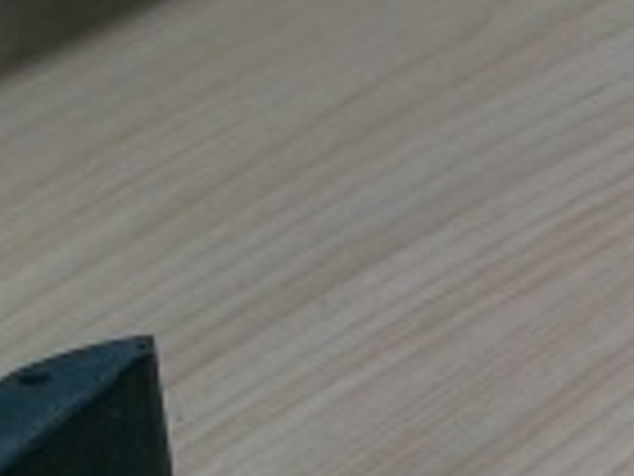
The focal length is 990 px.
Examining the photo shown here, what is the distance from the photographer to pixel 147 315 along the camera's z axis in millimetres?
188

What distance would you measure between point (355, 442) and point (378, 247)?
0.04 metres

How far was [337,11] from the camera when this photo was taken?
10.08 inches

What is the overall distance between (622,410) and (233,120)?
123mm

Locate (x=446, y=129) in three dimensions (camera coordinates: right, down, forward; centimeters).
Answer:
(2.7, -2.2, 20.3)

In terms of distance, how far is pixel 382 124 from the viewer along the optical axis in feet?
0.69

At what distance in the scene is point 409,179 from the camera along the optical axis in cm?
19.5

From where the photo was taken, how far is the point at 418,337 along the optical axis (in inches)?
6.39

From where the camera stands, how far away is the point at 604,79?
200 millimetres

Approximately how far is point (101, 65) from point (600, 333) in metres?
0.16

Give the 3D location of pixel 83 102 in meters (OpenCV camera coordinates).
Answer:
(-0.053, -0.032, 0.256)

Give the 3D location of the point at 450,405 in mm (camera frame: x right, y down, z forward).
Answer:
(20, 26, 149)

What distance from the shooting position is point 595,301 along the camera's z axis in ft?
0.51

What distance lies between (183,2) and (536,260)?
15.2 centimetres

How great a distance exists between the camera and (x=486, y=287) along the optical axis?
16.5 centimetres

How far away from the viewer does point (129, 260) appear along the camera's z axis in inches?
7.97

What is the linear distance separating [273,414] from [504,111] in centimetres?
8.2

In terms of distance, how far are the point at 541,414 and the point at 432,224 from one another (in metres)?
0.05
